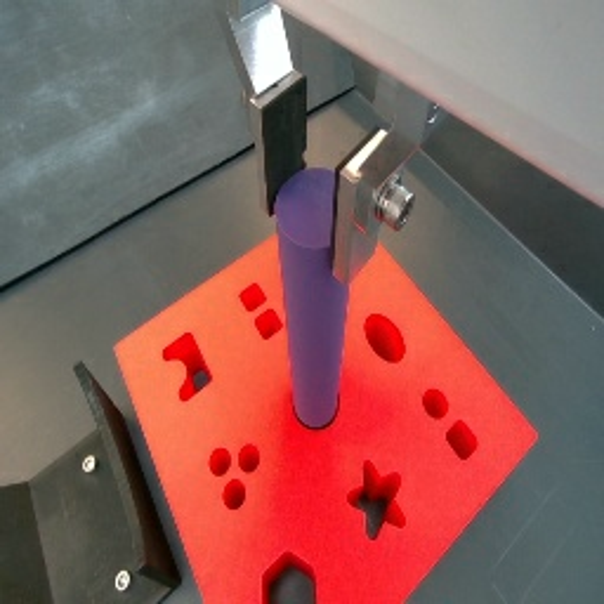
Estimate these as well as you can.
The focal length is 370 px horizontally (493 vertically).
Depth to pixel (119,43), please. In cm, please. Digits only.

40.5

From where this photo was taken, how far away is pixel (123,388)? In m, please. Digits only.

0.328

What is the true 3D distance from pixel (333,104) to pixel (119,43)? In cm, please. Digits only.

27.0

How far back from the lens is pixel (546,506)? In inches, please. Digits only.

11.0

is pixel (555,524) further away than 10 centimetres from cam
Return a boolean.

true

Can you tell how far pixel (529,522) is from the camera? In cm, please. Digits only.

27.5

